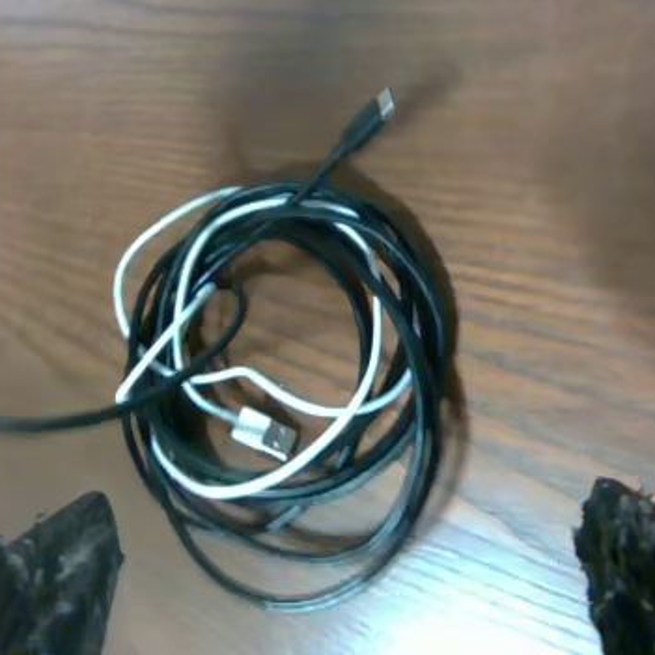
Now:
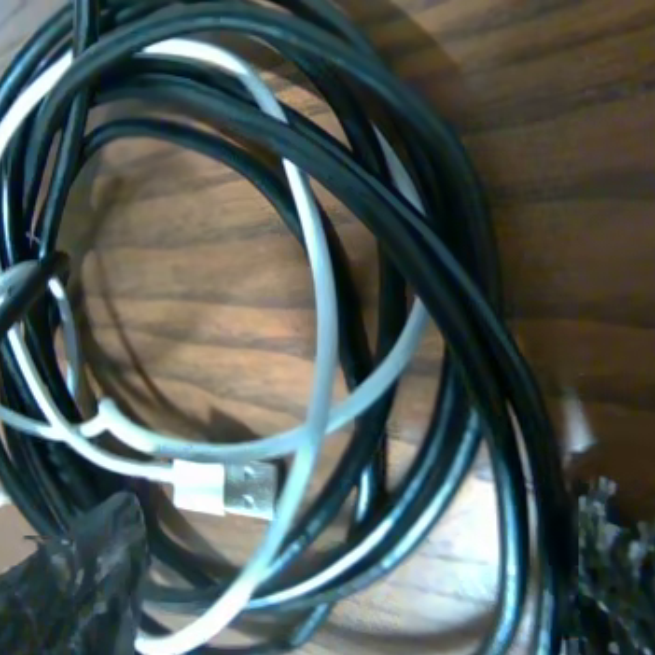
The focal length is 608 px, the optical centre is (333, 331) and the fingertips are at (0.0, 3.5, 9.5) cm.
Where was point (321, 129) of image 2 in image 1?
[392, 290]
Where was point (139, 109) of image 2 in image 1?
[303, 237]
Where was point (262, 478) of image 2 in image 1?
[287, 436]
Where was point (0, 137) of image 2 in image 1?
[226, 216]
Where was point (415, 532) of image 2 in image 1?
[358, 480]
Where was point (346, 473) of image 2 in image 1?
[336, 444]
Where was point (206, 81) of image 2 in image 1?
[348, 248]
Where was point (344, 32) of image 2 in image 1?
[416, 259]
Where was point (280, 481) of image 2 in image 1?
[297, 440]
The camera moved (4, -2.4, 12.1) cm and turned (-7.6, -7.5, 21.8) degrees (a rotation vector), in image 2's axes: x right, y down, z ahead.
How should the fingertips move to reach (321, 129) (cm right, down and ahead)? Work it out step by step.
Match in image 1: (392, 290)
Lens distortion: small
With the camera's turn undone = (392, 290) rotated by (7.6, 7.5, -21.8) degrees = (438, 173)
Shift in x = 438 - 321 = 117 px
Pixels from centre = 438 - 333 = 105 px
Depth = (focal length * move right - pixels from centre * move ahead) / shift = (608 * 4 - 105 * 12.1) / 117 = (2432 - 1270.5) / 117 = 1161.5 / 117 = 9.9 cm
Right of the camera = (x - centre x) * depth / focal length = (321 - 333) * 9.9 / 608 = -0.2 cm
Down from the camera = (y - centre y) * depth / focal length = (129 - 331) * 9.9 / 608 = -3.3 cm
Offset = (right, down, depth) - fingertips = (-0.2, -3.3, 9.9) - (0.0, 3.5, 9.5) = (-0.2, -6.8, 0.4) cm
Between the fingers? no
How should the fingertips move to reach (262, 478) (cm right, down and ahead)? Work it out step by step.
Match in image 1: (287, 436)
Lens distortion: small
With the camera's turn undone = (287, 436) rotated by (7.6, 7.5, -21.8) degrees = (392, 351)
Shift in x = 392 - 262 = 130 px
Pixels from centre = 392 - 333 = 59 px
Depth = (focal length * move right - pixels from centre * move ahead) / shift = (608 * 4 - 59 * 12.1) / 130 = (2432 - 713.9) / 130 = 1718.1 / 130 = 13.2 cm
Right of the camera = (x - centre x) * depth / focal length = (262 - 333) * 13.2 / 608 = -1.5 cm
Down from the camera = (y - centre y) * depth / focal length = (478 - 331) * 13.2 / 608 = 3.2 cm
Offset = (right, down, depth) - fingertips = (-1.5, 3.2, 13.2) - (0.0, 3.5, 9.5) = (-1.5, -0.3, 3.7) cm
Between the fingers? no
